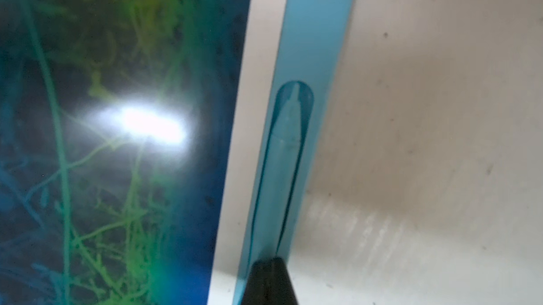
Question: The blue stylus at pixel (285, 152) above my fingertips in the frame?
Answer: yes

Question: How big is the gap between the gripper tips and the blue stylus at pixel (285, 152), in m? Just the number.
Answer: 0.041

